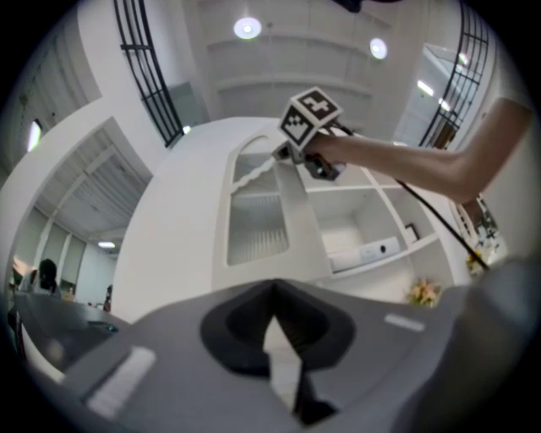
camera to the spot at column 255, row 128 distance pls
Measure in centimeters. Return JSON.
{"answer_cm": 145.4}

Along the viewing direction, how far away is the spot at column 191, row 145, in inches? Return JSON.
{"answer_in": 52.6}

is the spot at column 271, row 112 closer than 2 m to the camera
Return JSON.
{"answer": false}

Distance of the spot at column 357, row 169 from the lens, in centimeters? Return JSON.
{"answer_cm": 59.8}

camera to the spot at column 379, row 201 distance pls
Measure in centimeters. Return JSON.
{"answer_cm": 48.5}

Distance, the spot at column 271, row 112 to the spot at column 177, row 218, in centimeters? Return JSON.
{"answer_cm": 497.0}

